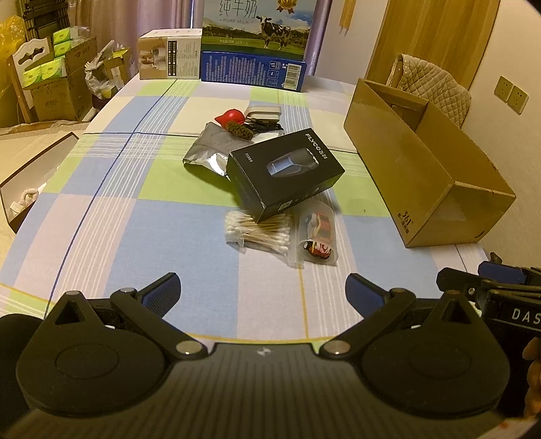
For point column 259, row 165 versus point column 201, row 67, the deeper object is point column 201, row 67.
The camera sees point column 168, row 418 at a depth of 3.5 cm.
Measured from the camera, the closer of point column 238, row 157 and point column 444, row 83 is point column 238, row 157.
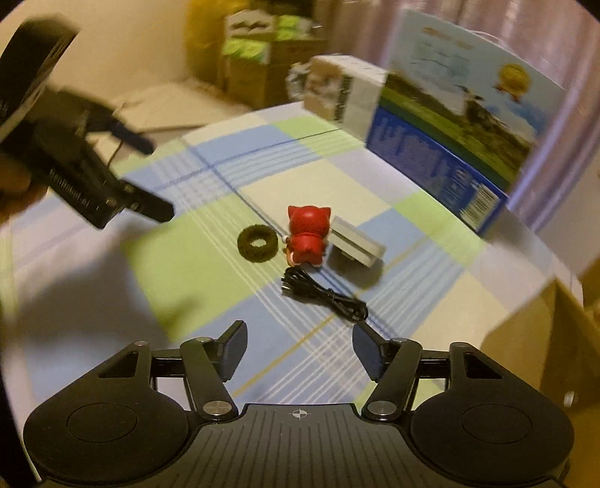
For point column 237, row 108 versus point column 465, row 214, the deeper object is point column 237, row 108.
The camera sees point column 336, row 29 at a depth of 128.7 cm.
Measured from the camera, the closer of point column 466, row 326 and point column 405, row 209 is point column 466, row 326.
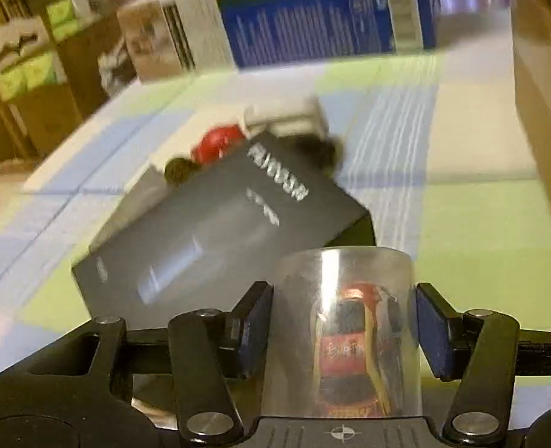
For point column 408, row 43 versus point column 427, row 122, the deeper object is point column 408, row 43.
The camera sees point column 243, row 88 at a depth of 55.1 cm.
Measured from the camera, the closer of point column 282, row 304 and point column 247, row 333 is point column 247, row 333.
